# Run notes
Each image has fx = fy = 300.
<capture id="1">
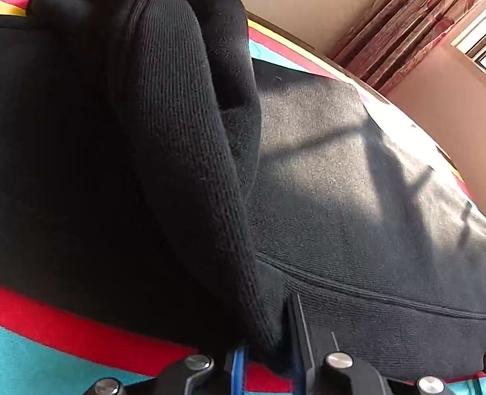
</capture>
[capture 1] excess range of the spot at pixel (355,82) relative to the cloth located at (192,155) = 40cm
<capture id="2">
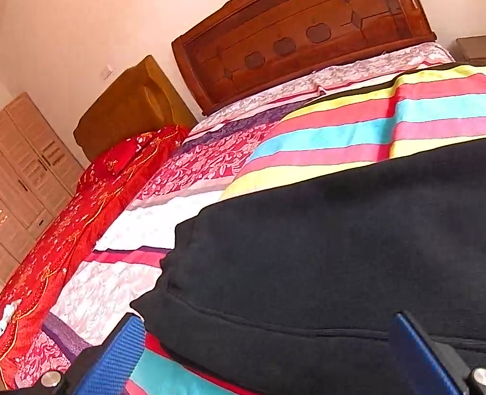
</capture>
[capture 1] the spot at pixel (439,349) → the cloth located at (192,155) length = 20cm
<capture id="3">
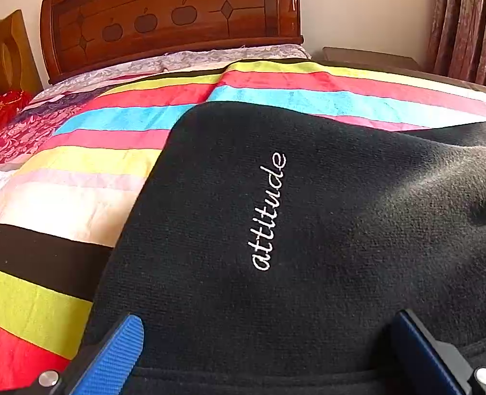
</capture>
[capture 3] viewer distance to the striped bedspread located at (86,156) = 30cm
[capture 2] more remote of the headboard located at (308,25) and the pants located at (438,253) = The headboard
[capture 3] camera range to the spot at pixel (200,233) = 13cm
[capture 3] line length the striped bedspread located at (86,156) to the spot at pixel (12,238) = 12cm
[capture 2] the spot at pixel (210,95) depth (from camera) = 188cm
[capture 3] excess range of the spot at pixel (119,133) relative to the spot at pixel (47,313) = 17cm
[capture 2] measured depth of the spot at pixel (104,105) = 245cm
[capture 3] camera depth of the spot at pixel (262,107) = 17cm
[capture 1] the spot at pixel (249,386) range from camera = 11cm
